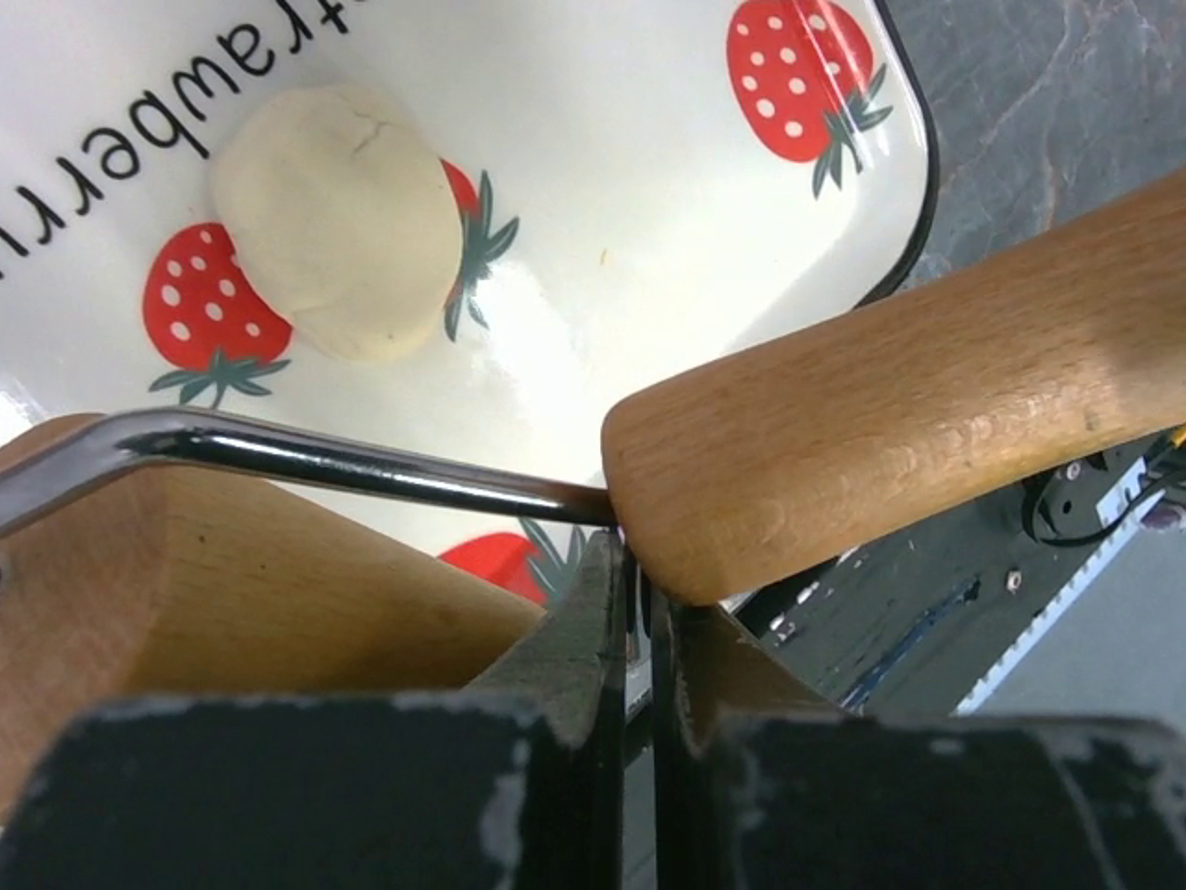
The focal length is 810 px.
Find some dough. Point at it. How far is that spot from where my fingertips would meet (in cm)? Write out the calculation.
Where the fingertips would meet: at (643, 548), depth ≈ 14.9 cm
Dough: at (341, 219), depth ≈ 19.7 cm
Ahead = object depth − fingertip depth = 19.7 − 14.9 = 4.8 cm
Right of the fingertips ≈ -7.5 cm
Down from the fingertips ≈ -7.5 cm
Straight-line distance = √(ahead² + right² + down²) = √(4.8² + (-7.5)² + (-7.5)²) = 11.6 cm
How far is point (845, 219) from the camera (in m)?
0.270
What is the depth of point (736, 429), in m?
0.091
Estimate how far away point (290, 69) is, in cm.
18.6
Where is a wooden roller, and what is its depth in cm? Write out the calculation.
Position in the image: (1005, 371)
Opposite edges: (1006, 251), (1089, 451)
Apparent size = √((1089 − 1006)² + (451 − 251)²) = 217 px
Actual size ≈ 2.4 cm
Depth = focal length × actual size / apparent size = 810 × 2.4 / 217 = 9.0 cm
